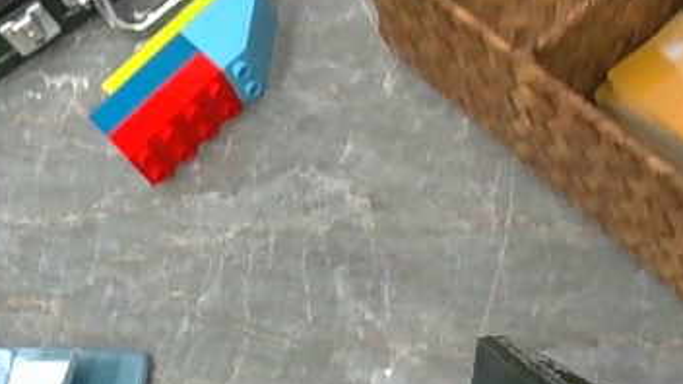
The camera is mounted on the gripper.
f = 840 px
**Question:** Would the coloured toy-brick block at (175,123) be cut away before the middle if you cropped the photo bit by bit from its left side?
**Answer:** Yes.

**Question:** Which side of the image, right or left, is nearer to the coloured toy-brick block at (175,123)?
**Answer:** Left.

